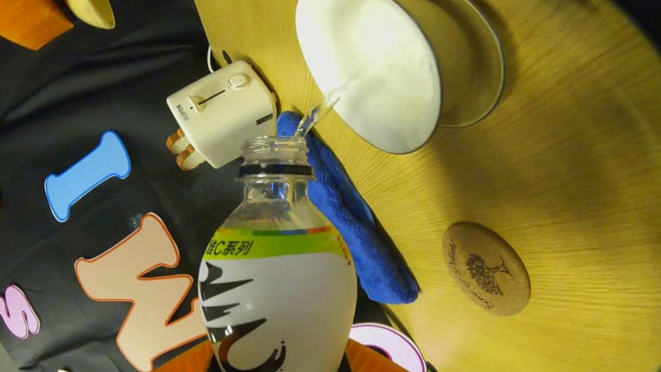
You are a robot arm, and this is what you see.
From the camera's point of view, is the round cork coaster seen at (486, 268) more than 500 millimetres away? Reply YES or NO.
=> NO
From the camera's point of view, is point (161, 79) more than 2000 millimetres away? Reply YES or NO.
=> NO
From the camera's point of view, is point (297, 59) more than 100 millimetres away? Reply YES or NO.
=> YES
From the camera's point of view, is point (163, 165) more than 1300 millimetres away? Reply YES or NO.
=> NO
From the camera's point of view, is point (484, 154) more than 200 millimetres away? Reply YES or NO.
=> NO
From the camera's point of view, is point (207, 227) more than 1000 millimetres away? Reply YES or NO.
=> NO
